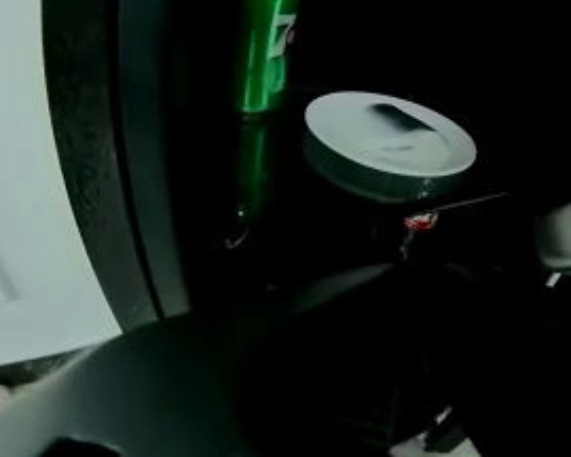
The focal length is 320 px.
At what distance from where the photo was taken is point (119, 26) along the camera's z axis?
6.6cm

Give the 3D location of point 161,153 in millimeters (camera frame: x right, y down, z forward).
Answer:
(-35, -19, 92)

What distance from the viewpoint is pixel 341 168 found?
0.209 meters

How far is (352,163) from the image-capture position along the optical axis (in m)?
0.203

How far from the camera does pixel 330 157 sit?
21.1cm

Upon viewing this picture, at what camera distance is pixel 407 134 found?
0.226 metres

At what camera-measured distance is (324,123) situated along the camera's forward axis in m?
0.227

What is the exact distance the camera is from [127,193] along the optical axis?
10.0cm

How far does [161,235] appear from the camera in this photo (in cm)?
11.3

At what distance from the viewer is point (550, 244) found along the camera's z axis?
98 millimetres

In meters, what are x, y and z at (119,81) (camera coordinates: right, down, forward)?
(-0.043, -0.032, 0.076)

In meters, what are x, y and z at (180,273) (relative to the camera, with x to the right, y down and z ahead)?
(-0.038, 0.017, 0.128)
